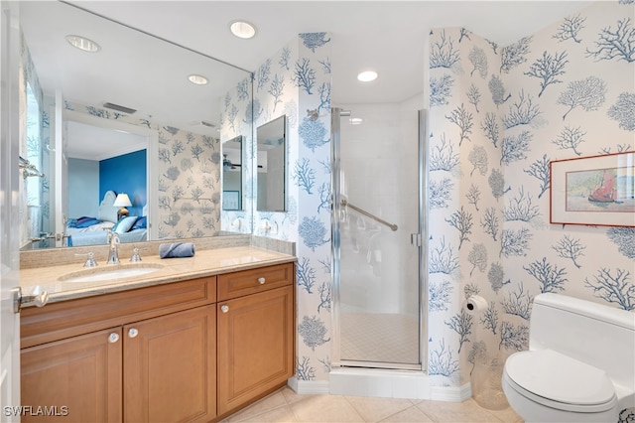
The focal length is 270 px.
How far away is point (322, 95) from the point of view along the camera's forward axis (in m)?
1.73

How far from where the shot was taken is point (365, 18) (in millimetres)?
1567

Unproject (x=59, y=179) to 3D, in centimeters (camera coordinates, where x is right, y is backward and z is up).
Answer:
(-140, -146, 18)

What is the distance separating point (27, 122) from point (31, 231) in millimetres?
549

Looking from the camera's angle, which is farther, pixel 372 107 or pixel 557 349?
pixel 372 107

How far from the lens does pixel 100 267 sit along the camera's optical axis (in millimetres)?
1425

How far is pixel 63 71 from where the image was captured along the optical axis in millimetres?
1481

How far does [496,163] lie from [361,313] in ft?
4.99

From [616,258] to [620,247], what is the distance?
2.4 inches

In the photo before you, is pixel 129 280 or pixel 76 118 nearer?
pixel 129 280

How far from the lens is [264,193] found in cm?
201

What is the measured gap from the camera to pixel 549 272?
167cm

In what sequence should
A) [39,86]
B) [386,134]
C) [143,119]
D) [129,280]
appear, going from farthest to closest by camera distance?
[386,134], [143,119], [39,86], [129,280]

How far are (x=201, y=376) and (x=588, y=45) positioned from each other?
2729mm

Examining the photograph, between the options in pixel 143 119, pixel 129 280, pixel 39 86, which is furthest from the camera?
pixel 143 119

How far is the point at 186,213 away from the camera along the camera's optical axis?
75.4 inches

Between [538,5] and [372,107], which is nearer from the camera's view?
[538,5]

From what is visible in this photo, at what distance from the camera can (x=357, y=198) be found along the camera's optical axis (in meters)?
2.09

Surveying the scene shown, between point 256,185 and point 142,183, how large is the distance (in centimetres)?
75

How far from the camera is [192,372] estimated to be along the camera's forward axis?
1.32 metres

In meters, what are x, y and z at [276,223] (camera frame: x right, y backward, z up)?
(-0.29, -1.91, -0.09)

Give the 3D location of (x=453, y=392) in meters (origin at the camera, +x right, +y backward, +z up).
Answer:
(0.84, -1.65, -1.11)

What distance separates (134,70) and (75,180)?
0.79 meters
